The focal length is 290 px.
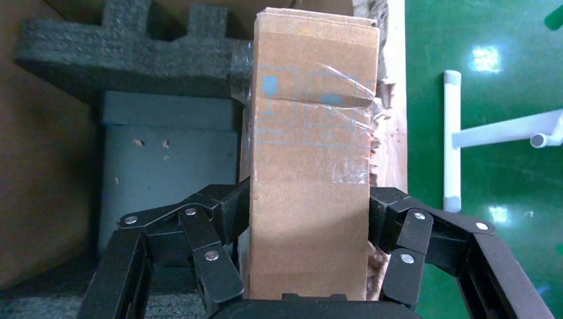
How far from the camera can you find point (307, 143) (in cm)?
12.3

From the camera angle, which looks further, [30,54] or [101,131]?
[101,131]

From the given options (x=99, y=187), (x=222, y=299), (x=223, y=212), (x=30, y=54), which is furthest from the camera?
(x=99, y=187)

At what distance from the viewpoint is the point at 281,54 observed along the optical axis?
120 millimetres

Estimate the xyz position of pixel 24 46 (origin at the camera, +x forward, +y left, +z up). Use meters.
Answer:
(0.266, 0.240, 0.108)

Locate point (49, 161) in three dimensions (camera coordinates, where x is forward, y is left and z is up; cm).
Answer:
(32.2, 26.2, 0.2)

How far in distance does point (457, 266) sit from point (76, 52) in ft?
1.114

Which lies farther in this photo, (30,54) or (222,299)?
(30,54)

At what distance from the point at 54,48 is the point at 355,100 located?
29.6 centimetres

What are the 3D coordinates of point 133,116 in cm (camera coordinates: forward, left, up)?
(35.8, 18.6, 5.7)

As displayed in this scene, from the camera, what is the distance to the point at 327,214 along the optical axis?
125mm

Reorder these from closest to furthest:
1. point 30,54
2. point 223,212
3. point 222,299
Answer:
point 222,299
point 223,212
point 30,54

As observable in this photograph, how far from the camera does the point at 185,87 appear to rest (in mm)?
322

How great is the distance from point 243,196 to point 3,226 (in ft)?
0.934

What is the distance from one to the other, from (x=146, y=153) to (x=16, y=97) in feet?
0.442

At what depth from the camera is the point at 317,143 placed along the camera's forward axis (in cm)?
12.3

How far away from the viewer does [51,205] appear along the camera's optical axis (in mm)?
325

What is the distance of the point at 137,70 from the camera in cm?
28.3

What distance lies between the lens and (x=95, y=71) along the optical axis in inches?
11.25

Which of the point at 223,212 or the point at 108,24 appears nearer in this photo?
the point at 223,212

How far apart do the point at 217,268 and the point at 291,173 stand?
0.053 m

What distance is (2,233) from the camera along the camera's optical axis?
0.268m

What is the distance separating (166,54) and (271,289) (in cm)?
25.7
